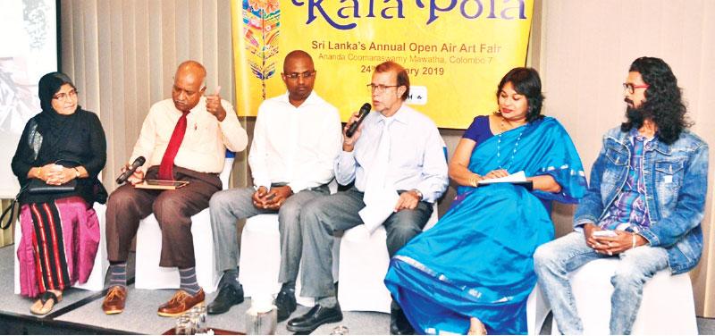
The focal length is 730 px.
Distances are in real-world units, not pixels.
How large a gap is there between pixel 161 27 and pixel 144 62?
0.25 meters

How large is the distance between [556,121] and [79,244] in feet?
7.98

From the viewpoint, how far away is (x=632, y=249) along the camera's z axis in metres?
2.84

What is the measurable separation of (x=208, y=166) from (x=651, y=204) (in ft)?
7.27

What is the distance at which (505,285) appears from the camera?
9.87 ft

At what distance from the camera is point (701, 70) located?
3443mm

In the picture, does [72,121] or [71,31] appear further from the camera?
[71,31]

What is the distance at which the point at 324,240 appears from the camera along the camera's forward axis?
3408 millimetres

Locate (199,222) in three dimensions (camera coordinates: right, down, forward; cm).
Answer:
(-80, 28, 369)

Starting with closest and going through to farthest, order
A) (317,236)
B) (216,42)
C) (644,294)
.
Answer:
(644,294)
(317,236)
(216,42)

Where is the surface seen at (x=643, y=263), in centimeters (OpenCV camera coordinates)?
(109, 36, 276)

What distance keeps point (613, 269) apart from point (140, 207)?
2301 mm

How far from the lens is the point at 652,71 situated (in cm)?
292

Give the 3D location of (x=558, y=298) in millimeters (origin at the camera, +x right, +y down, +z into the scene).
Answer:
(799, 518, 2891)

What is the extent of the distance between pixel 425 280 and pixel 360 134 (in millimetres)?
917

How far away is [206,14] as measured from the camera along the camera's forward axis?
4340 mm

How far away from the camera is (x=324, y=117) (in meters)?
3.79

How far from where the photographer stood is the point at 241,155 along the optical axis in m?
4.45

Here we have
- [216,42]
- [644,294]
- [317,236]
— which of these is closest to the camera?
[644,294]

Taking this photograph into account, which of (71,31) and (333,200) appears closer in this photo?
(333,200)

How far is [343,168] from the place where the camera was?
144 inches

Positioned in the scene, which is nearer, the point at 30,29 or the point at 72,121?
the point at 72,121

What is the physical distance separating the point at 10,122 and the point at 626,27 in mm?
3688
